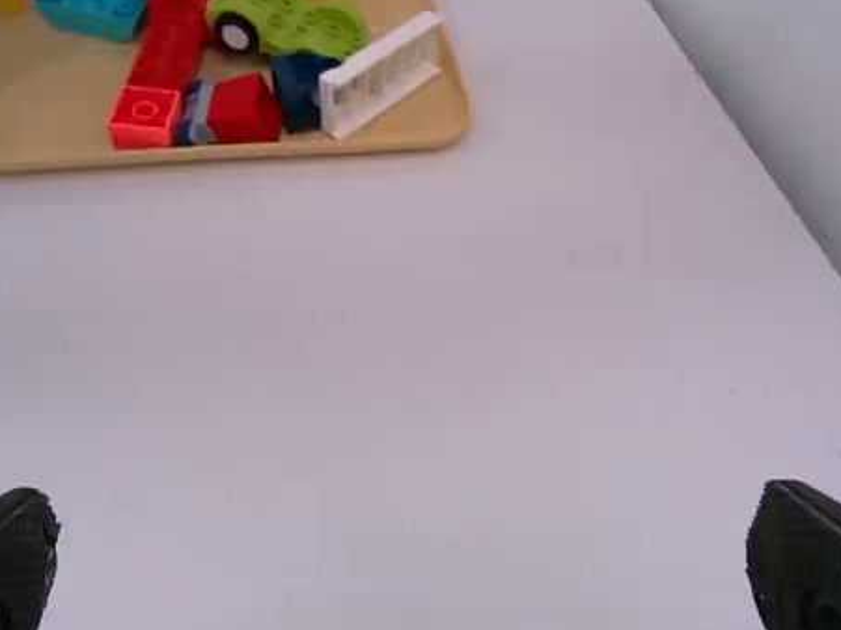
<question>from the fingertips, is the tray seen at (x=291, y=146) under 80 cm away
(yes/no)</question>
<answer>Yes.</answer>
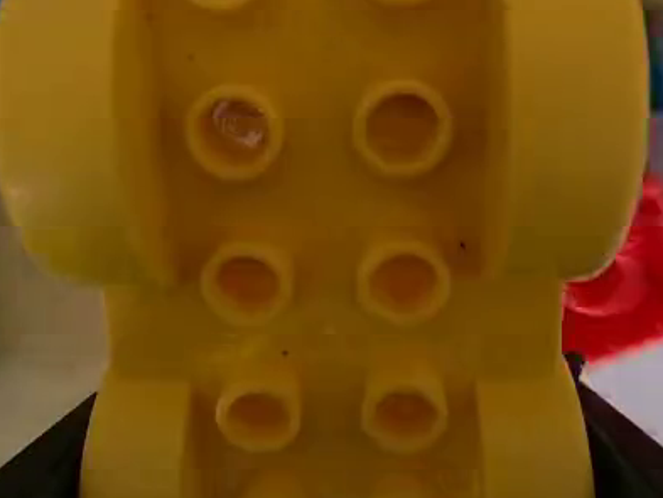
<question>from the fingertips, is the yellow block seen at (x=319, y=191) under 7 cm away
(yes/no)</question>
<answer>Yes.</answer>
